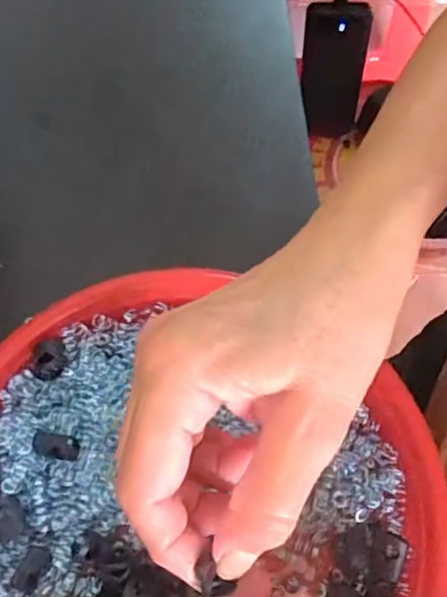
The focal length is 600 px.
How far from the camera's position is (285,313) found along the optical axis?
18.4 cm

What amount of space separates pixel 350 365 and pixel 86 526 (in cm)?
16.0

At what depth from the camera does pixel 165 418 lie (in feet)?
0.60

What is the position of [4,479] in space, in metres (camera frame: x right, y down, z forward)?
(-0.103, 0.085, 0.277)

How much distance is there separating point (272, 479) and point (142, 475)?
41 millimetres

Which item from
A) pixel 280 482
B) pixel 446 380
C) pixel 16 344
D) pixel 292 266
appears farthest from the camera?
pixel 446 380

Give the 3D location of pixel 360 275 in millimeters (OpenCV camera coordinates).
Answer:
(44, -7, 193)

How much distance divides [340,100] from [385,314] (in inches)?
24.69

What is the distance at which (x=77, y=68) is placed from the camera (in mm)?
380

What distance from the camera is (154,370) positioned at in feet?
0.59

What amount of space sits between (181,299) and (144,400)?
0.13 metres

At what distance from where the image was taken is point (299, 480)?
7.04 inches

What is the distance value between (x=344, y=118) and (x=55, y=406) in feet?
2.01

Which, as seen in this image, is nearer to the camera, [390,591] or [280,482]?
[280,482]

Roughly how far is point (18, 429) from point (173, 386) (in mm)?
136

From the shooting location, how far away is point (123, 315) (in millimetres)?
304

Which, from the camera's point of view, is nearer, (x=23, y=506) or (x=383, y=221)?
(x=383, y=221)

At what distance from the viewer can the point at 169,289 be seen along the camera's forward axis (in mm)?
304

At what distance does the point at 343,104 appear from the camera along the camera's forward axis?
0.76m

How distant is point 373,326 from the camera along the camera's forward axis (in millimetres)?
189

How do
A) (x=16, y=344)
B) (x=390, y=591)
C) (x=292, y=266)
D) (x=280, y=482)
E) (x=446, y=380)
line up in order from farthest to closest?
(x=446, y=380) → (x=16, y=344) → (x=390, y=591) → (x=292, y=266) → (x=280, y=482)

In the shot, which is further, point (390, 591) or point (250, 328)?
point (390, 591)

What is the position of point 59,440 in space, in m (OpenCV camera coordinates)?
(-0.075, 0.066, 0.272)
